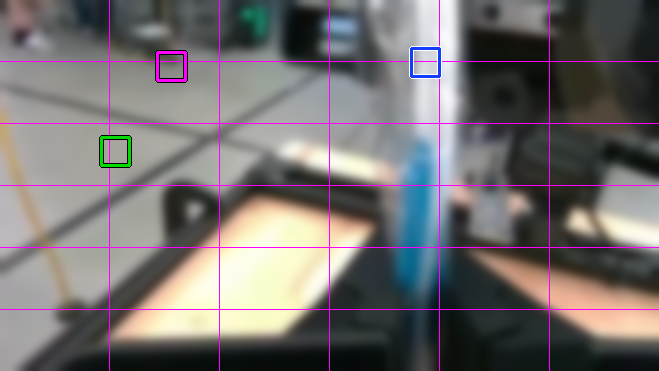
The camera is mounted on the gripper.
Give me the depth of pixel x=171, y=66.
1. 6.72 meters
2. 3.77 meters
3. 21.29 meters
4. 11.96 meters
2
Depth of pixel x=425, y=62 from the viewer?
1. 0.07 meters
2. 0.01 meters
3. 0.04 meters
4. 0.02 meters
1
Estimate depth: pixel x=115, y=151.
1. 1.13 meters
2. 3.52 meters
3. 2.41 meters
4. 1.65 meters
3
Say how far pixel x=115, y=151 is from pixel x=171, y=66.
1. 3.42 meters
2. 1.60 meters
2
